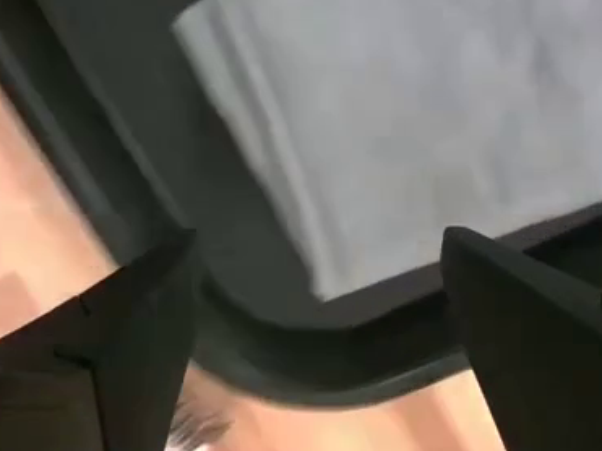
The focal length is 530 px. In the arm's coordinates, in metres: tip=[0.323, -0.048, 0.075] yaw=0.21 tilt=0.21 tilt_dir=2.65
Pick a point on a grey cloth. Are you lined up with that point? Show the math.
Grey cloth: pixel (505, 47)
Spot straight below the gripper: (349, 170)
Error right in the image ≈ 0.049 m
Error up in the image ≈ 0.043 m
Image right, in the arm's axes = (cos(yaw), sin(yaw)) = (cos(0.21), sin(0.21)) = (0.978, 0.208)
Image up, in the arm's axes = (-sin(yaw), cos(yaw)) = (-0.208, 0.978)
Move = error right × image right + error up × image up = 0.049 × (0.978, 0.208) + 0.043 × (-0.208, 0.978) = (0.039, 0.052) m
New position = tip + move = (0.323, -0.048) + (0.039, 0.052) = (0.362, 0.004) m
Distance to move = √(0.039² + 0.052²) = 0.065 m
Lined up (within 0.02 m)? 0.065 ≥ 0.02, so no
